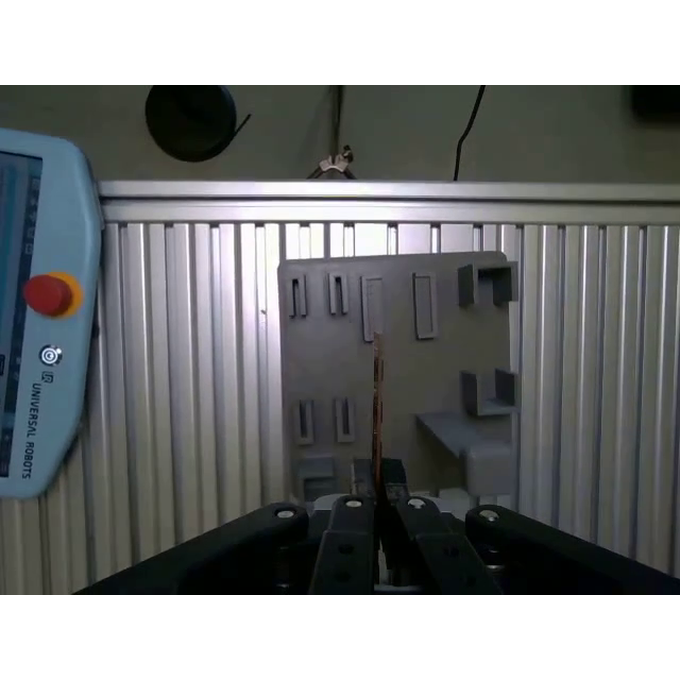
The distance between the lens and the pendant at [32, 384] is 0.333 meters.
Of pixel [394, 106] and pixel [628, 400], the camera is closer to pixel [628, 400].
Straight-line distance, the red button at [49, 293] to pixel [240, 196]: 0.169 meters.
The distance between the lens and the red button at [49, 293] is 0.312 meters.
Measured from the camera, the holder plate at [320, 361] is 0.370 meters away.
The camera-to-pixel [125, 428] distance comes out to 0.371 meters.
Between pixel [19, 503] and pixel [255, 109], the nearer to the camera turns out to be pixel [19, 503].
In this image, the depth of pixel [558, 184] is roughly 0.380 meters.
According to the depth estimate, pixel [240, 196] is 0.365 meters from the camera.
